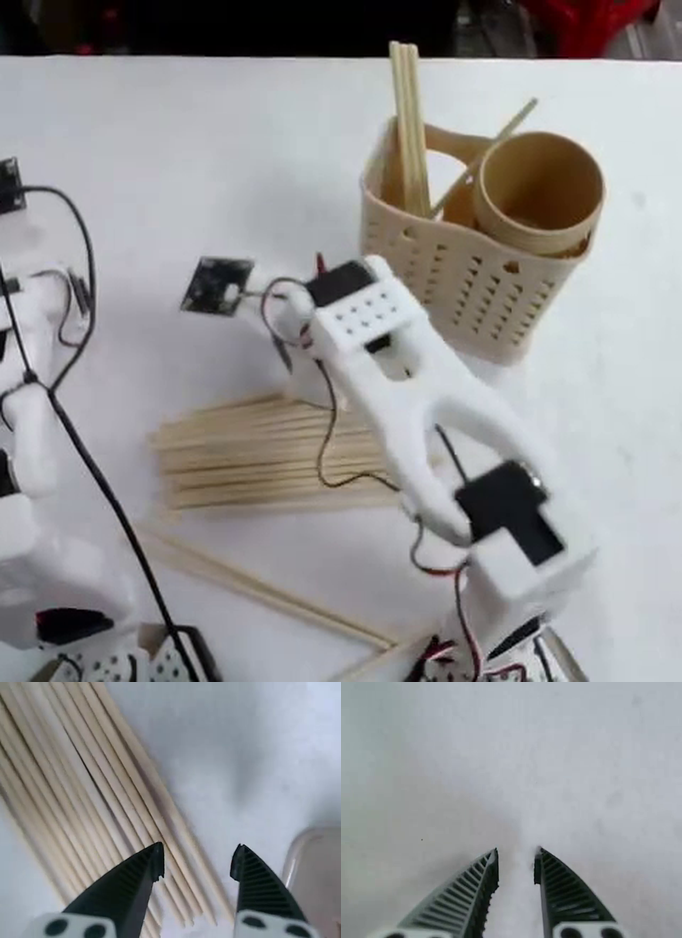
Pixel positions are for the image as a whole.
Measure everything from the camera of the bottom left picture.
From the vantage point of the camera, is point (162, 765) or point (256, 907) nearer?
point (256, 907)

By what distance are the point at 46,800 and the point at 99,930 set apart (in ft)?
0.317

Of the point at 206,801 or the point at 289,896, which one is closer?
the point at 289,896

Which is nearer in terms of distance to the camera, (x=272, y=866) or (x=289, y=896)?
(x=289, y=896)

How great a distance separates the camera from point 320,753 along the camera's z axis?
13.3 centimetres

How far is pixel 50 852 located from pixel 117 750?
0.258 feet

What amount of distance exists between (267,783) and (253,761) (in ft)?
0.053

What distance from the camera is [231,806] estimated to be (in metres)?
0.141

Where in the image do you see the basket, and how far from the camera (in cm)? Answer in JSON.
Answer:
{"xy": [316, 869], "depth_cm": 15.5}

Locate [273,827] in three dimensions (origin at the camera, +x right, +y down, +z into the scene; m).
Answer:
(0.060, 0.010, 0.147)

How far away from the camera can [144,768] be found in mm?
134

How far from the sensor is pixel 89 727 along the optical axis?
0.127 m

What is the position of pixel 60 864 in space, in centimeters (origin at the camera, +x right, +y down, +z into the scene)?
(-7.4, 3.5, 15.5)

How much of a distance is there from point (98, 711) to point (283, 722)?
97 mm

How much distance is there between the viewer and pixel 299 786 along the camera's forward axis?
139mm

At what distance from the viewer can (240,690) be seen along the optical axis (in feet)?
0.399

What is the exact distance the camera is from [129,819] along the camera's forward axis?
14.3 cm

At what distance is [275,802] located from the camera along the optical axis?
0.465 ft
